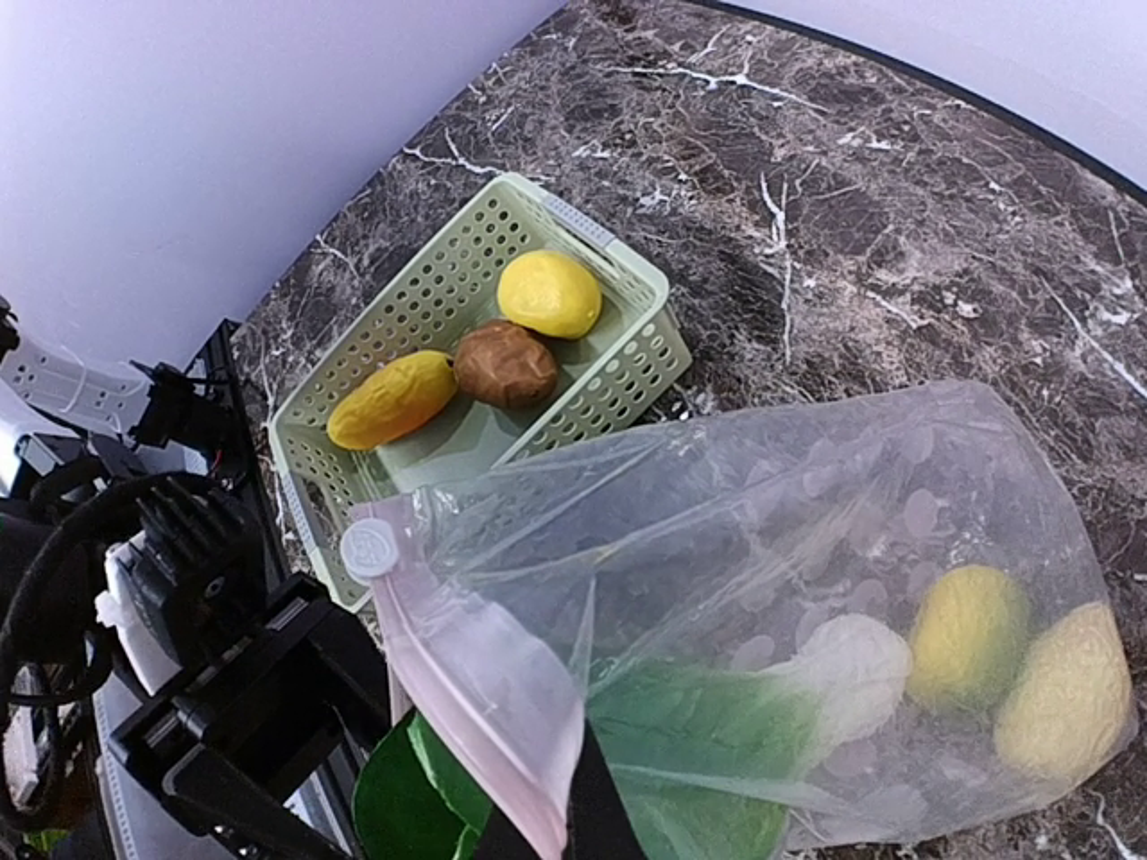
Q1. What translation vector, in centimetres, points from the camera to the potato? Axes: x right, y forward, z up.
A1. (-3.4, 41.3, 4.6)

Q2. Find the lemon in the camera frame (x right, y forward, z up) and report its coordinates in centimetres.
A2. (-0.5, 42.4, 9.7)

